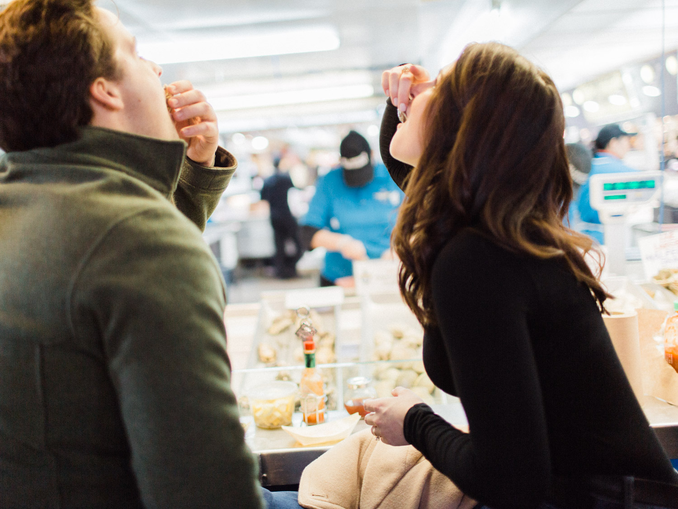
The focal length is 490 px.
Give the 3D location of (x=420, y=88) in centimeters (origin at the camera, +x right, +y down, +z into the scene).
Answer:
(21, -43, 126)

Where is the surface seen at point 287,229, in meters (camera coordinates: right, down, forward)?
(-0.87, -0.43, 8.25)

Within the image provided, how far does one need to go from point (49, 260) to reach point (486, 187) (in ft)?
2.35

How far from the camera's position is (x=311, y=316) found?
7.70 feet

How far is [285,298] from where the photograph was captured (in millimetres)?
2516

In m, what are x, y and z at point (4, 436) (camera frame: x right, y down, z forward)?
(-0.51, 0.28, 0.74)

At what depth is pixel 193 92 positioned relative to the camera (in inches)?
46.8

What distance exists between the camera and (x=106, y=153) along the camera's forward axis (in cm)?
79

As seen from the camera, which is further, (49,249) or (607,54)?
(607,54)

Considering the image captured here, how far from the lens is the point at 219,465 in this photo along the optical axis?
676mm

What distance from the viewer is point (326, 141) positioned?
18125mm

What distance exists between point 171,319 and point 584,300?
2.32 ft

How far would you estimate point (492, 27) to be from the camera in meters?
3.70

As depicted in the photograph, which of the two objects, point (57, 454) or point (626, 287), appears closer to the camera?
point (57, 454)

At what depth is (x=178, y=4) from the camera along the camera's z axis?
309 cm

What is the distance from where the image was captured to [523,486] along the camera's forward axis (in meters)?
0.81

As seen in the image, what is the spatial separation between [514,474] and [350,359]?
1.45 meters

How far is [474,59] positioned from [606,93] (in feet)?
14.4

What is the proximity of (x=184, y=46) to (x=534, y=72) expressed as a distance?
3943 millimetres

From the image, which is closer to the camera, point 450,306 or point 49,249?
point 49,249

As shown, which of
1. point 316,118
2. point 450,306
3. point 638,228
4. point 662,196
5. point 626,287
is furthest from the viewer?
point 316,118

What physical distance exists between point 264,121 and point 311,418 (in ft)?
34.7

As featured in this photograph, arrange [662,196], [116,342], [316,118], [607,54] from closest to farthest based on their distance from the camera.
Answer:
[116,342] < [662,196] < [607,54] < [316,118]
